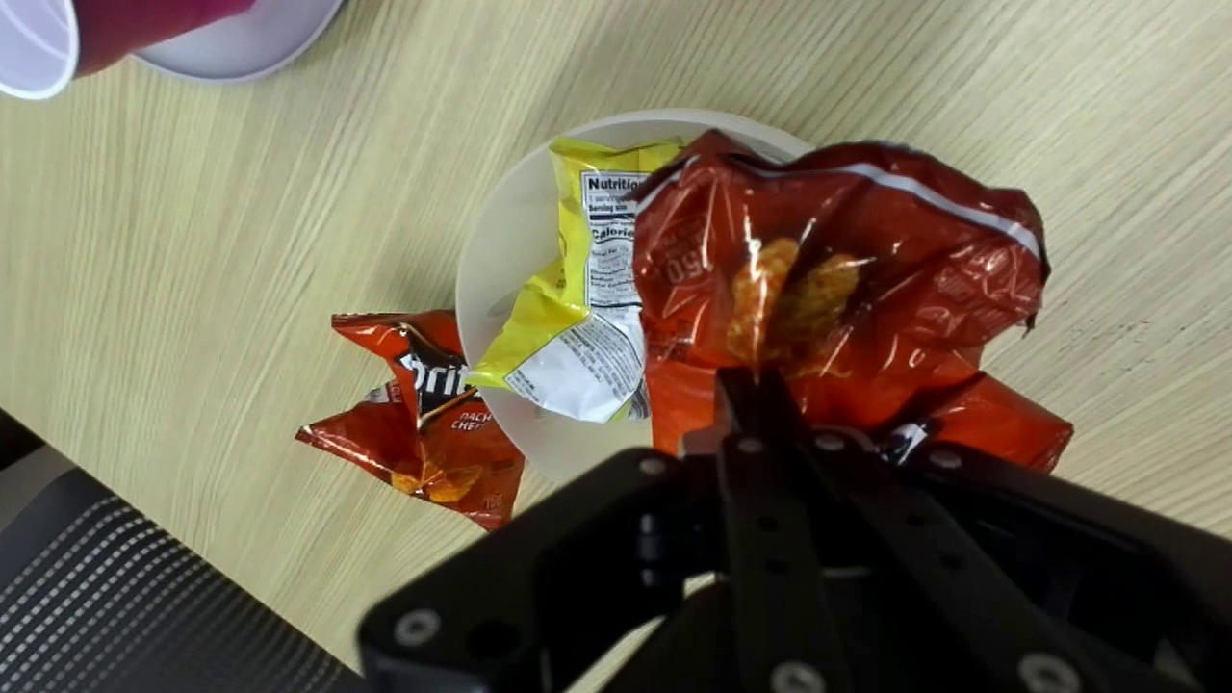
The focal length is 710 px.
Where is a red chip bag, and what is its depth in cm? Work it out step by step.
Pixel: (840, 266)
Edges: (638, 288), (1038, 305)
Size in the image = √((1038 - 638)² + (305 - 288)²) = 400 px
Physical size ≈ 8.8 cm
Depth = focal length × physical size / size in the image = 710 × 8.8 / 400 = 15.6 cm
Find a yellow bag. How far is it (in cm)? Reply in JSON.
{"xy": [566, 352], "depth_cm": 30.9}
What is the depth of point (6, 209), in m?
0.55
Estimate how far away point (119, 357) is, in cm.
58.9
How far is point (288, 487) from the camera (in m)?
0.59
